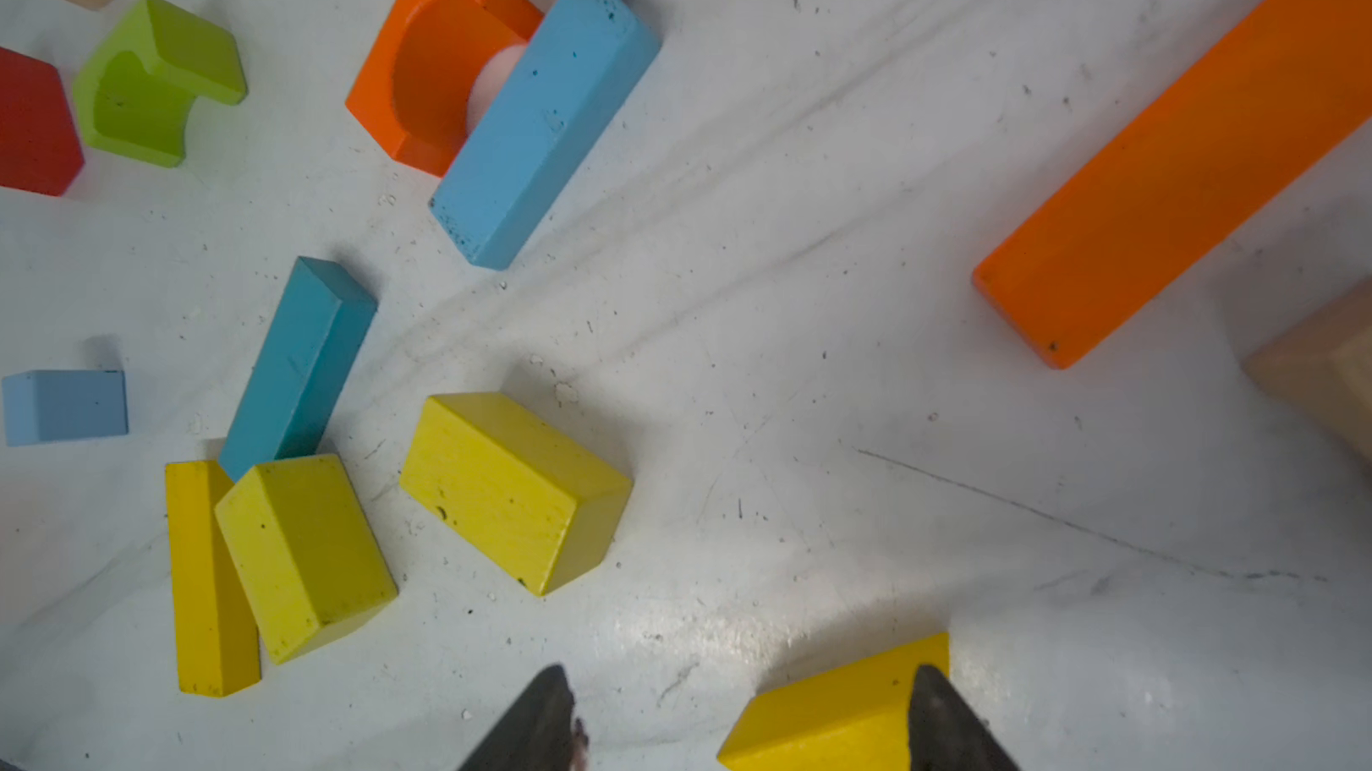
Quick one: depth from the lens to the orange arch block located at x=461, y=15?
Approximately 6.8 in.
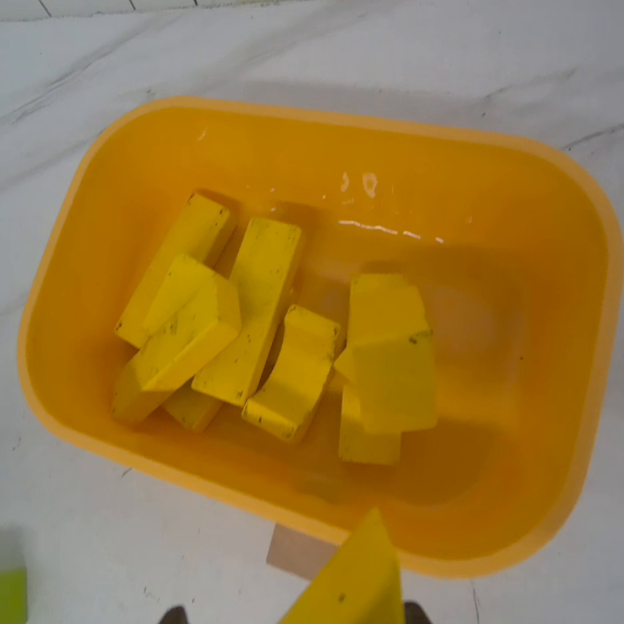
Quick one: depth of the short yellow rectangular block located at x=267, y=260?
Approximately 9.2 in.
